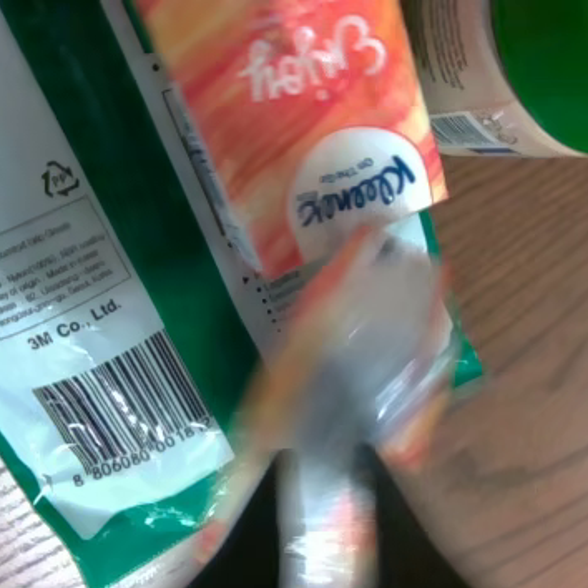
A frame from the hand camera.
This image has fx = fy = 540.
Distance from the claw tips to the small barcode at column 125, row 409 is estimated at 69 millimetres.
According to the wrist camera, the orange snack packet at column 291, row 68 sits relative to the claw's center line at 68 millimetres up.
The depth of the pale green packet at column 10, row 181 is 122 millimetres.
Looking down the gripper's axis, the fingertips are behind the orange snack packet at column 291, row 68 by 48 millimetres.
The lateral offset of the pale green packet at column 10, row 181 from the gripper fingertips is 70 millimetres to the left.
